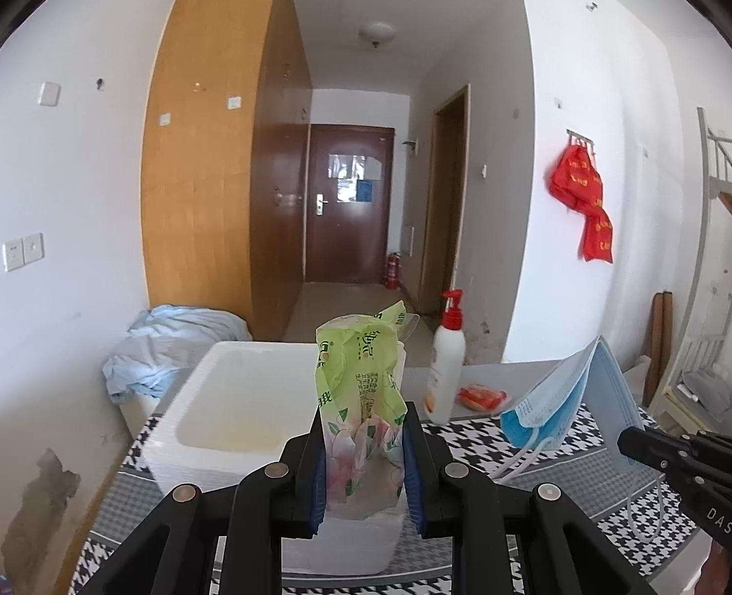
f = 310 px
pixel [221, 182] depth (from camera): 1.201 m
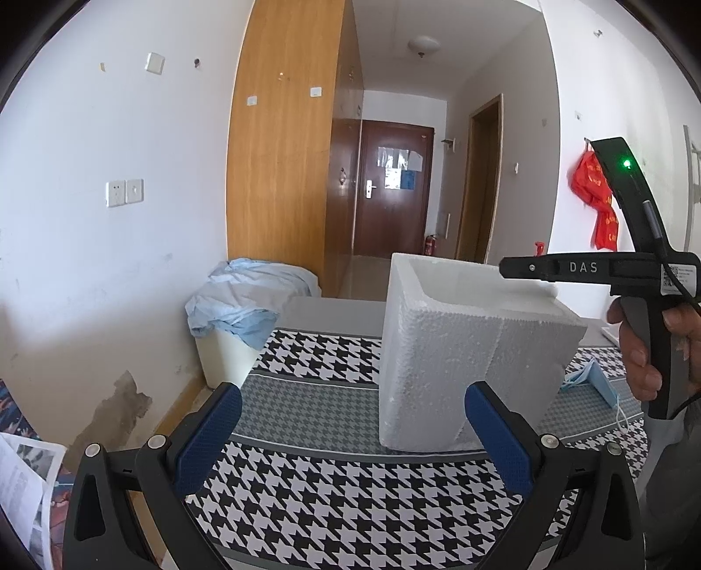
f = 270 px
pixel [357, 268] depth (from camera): 3.387 m
